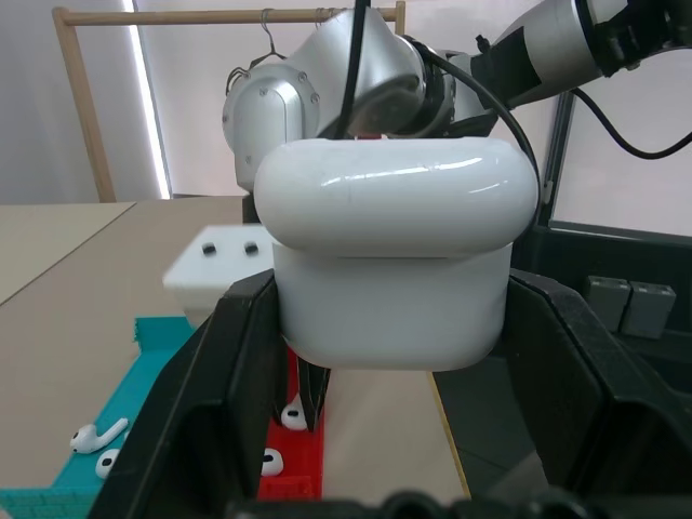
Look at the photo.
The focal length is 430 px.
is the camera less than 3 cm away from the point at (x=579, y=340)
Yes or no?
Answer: no
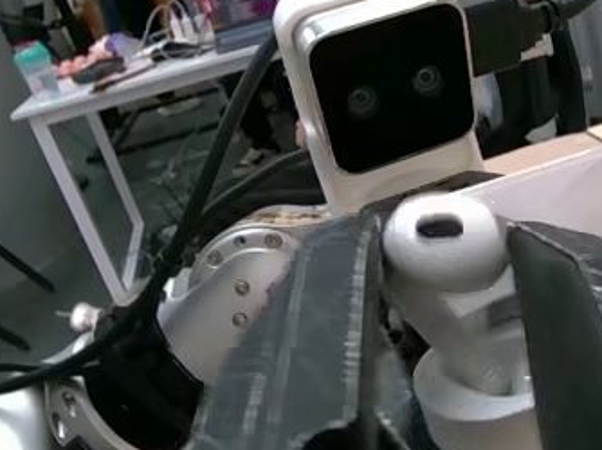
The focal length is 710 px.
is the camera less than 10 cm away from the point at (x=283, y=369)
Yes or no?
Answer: yes
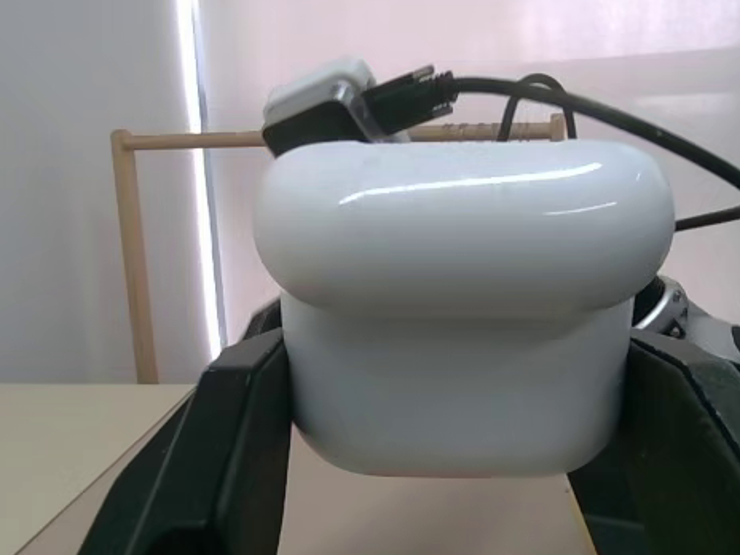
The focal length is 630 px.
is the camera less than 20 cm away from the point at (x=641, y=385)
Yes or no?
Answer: yes
